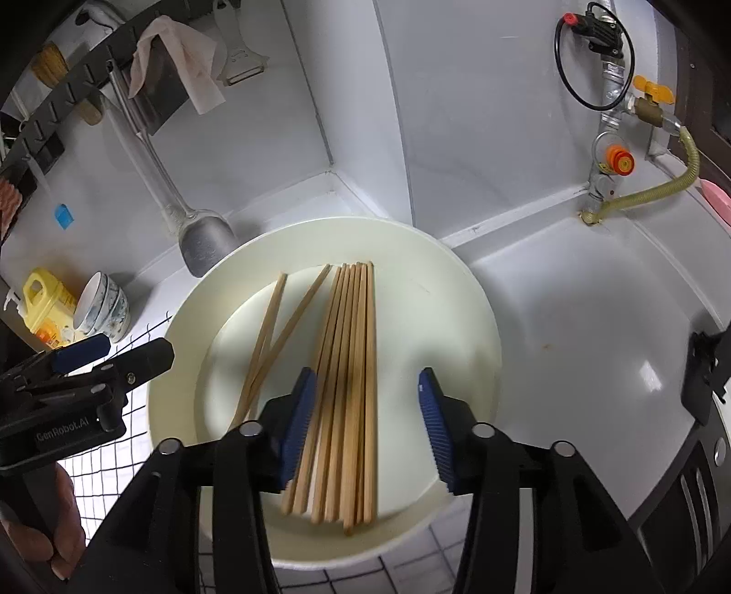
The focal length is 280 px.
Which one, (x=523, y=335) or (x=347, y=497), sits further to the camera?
(x=523, y=335)

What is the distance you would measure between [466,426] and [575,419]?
187mm

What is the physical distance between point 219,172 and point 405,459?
44.8 cm

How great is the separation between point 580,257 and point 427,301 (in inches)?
8.74

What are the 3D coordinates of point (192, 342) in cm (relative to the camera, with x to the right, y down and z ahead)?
(-18.1, 3.2, 25.1)

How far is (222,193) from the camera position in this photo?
38.3 cm

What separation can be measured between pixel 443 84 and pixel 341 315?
0.709 ft

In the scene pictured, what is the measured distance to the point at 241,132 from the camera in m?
0.326

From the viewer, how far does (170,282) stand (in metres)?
0.412

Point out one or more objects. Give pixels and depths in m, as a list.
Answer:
- cream round basin [479, 320]: 0.183 m

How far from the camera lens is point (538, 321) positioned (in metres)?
0.241

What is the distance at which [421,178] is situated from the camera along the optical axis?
212 millimetres

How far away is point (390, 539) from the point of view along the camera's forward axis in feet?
0.352

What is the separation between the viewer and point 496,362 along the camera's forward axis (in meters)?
0.150

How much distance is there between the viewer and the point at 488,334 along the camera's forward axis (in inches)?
6.52

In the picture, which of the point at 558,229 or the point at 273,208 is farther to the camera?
the point at 273,208

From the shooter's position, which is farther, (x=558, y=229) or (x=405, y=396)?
(x=558, y=229)

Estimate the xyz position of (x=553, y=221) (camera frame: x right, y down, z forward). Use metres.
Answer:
(0.252, -0.121, 0.304)
